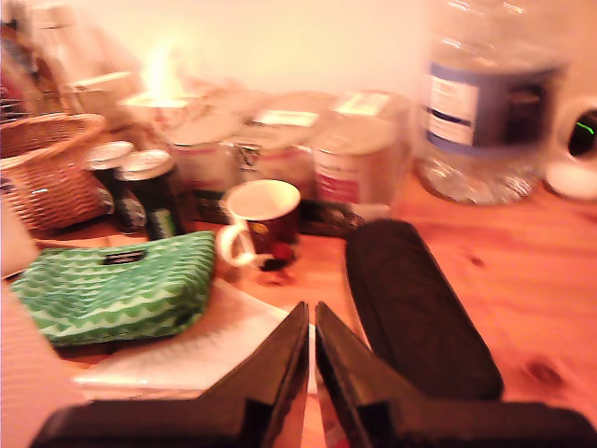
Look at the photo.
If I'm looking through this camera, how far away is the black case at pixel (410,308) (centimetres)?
Roughly 36.3 centimetres from the viewpoint.
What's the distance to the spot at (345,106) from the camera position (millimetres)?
The spot at (345,106) sits about 571 millimetres away.
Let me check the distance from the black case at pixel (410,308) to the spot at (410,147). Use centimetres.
It's about 32.4 centimetres.
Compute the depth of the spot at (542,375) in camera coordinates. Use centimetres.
Maybe 34.8 centimetres.
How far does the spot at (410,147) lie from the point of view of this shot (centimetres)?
About 62.1 centimetres from the camera.
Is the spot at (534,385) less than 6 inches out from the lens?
no
